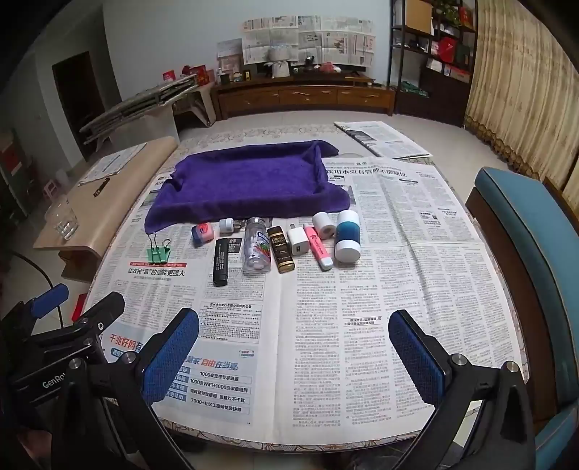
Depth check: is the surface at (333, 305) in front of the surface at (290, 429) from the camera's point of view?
No.
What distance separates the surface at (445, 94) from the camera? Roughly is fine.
65 inches.
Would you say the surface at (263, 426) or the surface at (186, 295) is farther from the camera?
The surface at (186, 295).
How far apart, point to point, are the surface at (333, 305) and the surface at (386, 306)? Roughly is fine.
3 inches.
